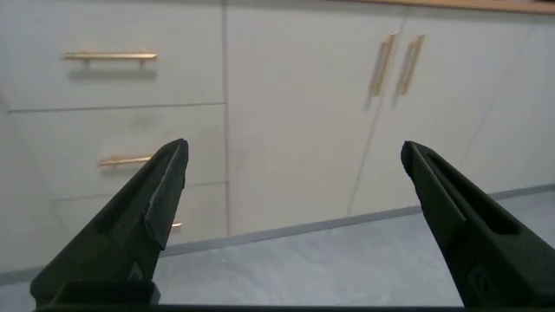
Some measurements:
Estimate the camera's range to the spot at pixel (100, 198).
70.3 cm
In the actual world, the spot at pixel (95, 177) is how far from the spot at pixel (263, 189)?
43.5 cm
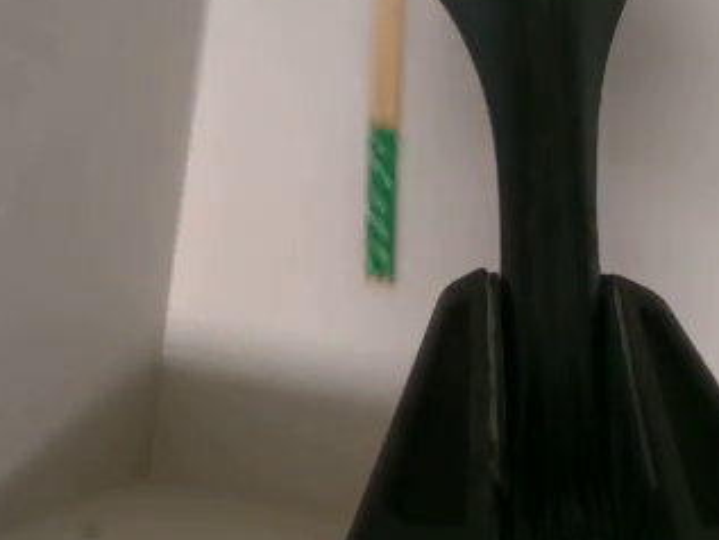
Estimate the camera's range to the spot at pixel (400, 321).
36.7 cm
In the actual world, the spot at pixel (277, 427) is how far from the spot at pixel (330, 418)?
2.9 cm
